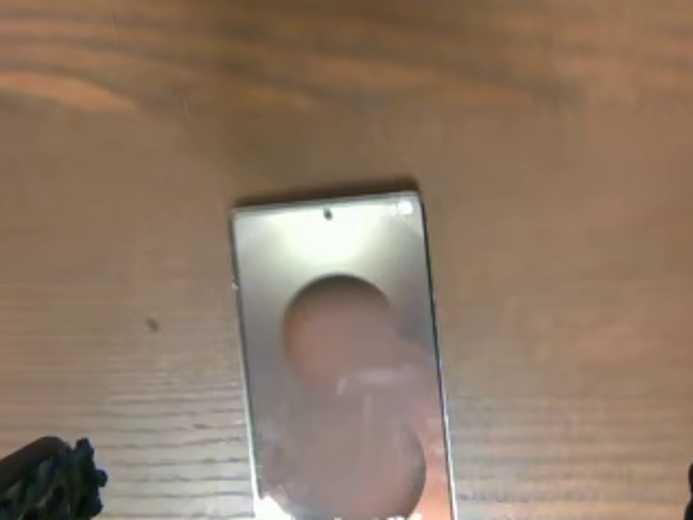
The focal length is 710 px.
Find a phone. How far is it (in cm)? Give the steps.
Pixel: (333, 280)
Edge pixels: (247, 415), (442, 396)
Span in the image = sqrt((442 - 247)^2 + (415 - 396)^2) = 196 px
True span ≈ 7.7 cm
Depth = focal length * true span / span in the image = 710 * 7.7 / 196 = 27.9 cm
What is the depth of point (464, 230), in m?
0.29
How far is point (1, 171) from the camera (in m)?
0.27
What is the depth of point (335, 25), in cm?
29.0
